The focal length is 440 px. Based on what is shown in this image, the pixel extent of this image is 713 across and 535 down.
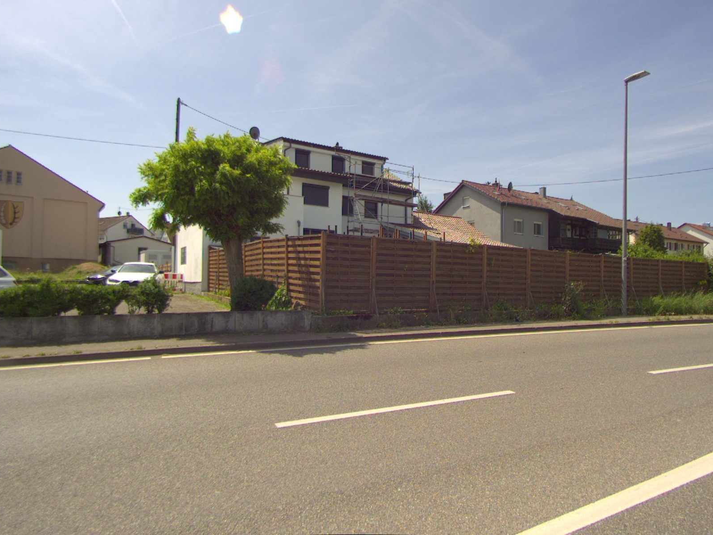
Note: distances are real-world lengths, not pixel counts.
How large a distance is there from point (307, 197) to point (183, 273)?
7863 mm

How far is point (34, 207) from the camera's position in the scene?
4513 cm

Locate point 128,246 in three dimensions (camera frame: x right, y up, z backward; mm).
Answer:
(-28341, 2448, -54933)

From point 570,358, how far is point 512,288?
5795 millimetres

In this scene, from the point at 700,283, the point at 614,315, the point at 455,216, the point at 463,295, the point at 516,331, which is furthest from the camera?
the point at 455,216

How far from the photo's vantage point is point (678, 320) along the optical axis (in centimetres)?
1375

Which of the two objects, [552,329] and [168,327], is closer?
[168,327]

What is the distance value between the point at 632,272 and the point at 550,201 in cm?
2992

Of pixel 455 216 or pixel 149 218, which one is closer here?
pixel 149 218

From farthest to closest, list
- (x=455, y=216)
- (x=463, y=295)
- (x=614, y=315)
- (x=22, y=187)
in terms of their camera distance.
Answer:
1. (x=22, y=187)
2. (x=455, y=216)
3. (x=614, y=315)
4. (x=463, y=295)

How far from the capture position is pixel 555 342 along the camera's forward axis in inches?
359

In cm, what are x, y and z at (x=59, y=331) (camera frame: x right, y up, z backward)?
(-536, -110, -798)

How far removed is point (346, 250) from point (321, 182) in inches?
628

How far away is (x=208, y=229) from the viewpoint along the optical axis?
9.94 m

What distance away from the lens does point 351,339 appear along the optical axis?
9.03m

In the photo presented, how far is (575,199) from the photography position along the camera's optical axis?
5060 centimetres

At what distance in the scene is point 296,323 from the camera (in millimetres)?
9758

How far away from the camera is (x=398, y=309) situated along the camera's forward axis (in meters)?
11.0

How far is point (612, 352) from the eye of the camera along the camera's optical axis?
27.2 feet

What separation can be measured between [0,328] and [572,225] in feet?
154

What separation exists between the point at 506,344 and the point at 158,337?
6762mm

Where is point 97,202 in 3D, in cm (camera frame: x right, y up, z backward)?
(-2833, 681, -4837)

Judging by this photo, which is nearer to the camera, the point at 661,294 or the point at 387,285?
the point at 387,285
